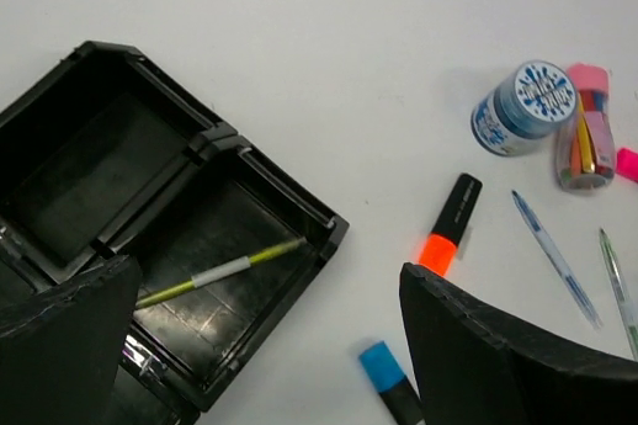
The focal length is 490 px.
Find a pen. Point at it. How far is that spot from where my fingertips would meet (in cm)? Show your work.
Where the fingertips would meet: pixel (266, 270), depth ≈ 14.9 cm
Pen: pixel (530, 218), depth ≈ 45.8 cm
Forward = object depth − fingertip depth = 45.8 − 14.9 = 30.9 cm
Right of the fingertips ≈ 23.9 cm
Down from the fingertips ≈ -1.4 cm
Straight-line distance = √(forward² + right² + down²) = √(30.9² + 23.9² + (-1.4)²) = 39.1 cm
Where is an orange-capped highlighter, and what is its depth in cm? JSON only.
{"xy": [440, 249], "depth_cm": 42.0}
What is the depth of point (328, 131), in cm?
45.3
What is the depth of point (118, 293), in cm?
13.5
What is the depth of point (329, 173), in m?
0.44
